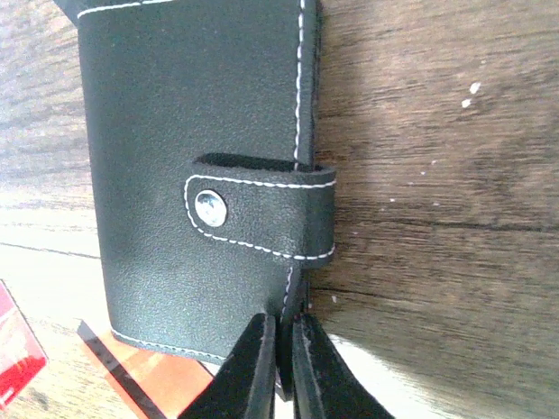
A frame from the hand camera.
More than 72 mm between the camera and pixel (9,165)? yes
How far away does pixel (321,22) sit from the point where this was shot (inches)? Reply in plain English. The camera is separated from pixel (321,22) by 3.3 in.
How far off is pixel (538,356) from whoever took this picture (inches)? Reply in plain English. Pixel (538,356) appears at a camera distance of 3.1 in.
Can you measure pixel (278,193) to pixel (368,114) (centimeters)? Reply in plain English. The vector from pixel (278,193) to pixel (368,114) has a length of 3.0 cm.
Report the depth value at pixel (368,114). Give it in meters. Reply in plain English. In camera coordinates, pixel (368,114) has a depth of 0.085 m.
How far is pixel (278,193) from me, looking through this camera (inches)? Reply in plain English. Relative to the camera, pixel (278,193) sits at a depth of 3.1 in.
